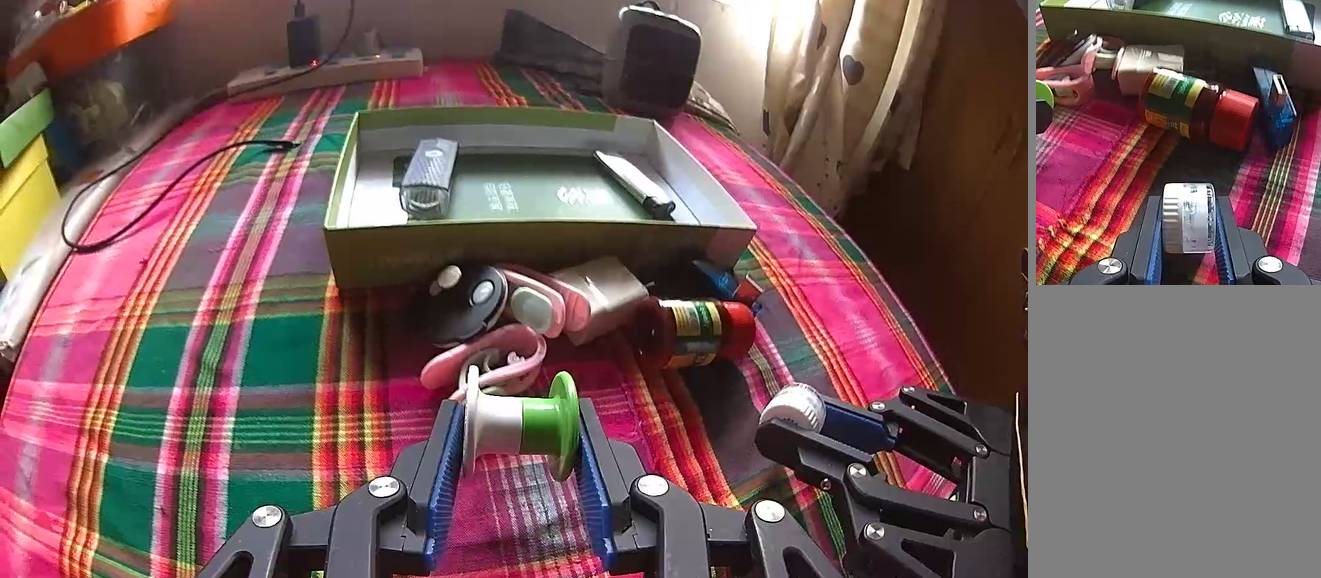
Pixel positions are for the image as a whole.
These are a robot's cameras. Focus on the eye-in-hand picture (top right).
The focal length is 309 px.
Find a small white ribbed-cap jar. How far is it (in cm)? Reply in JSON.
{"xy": [1188, 218], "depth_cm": 10.3}
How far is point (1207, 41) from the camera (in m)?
0.189
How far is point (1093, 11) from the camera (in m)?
0.207
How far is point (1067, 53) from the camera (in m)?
0.194
